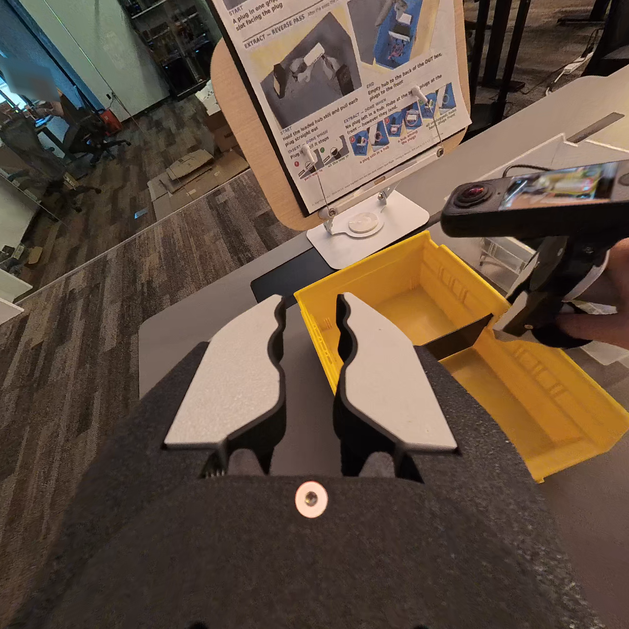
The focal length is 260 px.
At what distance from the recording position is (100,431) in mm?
1379

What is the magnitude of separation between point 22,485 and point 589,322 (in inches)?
87.23

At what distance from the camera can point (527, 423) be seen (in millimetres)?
305

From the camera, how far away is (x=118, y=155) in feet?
14.178

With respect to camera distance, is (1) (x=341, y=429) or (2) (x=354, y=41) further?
(2) (x=354, y=41)

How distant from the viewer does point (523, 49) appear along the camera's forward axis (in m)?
2.243

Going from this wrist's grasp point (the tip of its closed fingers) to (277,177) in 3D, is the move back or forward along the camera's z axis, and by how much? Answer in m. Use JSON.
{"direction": "forward", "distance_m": 0.229}

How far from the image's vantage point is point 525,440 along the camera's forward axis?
296 mm

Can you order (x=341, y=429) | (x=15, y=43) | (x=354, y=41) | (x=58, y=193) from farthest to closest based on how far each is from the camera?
(x=15, y=43)
(x=58, y=193)
(x=354, y=41)
(x=341, y=429)

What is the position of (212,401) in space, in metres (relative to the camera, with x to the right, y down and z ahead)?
(-0.028, 0.024, 0.072)

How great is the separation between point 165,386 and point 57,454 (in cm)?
198.1

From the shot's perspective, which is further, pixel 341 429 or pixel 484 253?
pixel 484 253

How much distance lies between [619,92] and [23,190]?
527.6cm

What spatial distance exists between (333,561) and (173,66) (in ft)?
23.359

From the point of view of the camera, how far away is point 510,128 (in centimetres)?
60.8

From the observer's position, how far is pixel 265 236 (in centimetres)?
188.4

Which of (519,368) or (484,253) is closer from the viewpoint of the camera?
(519,368)

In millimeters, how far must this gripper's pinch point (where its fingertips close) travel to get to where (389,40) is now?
403

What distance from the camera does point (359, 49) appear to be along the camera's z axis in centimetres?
33.2

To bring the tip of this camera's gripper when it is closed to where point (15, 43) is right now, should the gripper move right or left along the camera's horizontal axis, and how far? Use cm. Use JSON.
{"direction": "left", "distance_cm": 455.1}

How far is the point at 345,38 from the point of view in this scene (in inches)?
12.73

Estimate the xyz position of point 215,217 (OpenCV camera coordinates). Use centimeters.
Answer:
(-84.0, -82.9, 224.4)

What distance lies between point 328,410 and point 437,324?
20.8cm

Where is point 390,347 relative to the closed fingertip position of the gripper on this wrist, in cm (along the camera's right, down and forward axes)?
(2.8, 2.0, -5.1)

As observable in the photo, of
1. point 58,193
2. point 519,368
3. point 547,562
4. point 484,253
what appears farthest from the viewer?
point 58,193

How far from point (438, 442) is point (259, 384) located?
0.161ft

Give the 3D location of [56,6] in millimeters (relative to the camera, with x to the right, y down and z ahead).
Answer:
(-4126, -4921, 4215)
